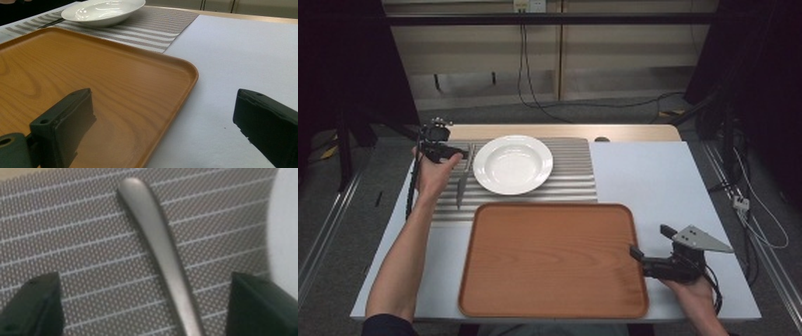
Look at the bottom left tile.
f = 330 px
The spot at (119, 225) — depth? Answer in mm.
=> approximately 165 mm
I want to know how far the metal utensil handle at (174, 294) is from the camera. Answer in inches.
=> approximately 5.9 in
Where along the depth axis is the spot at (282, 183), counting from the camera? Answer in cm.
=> approximately 14.4 cm
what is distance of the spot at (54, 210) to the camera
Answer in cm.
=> approximately 16.5 cm
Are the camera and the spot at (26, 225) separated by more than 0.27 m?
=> no
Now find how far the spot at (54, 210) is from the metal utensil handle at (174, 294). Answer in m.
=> approximately 0.074 m
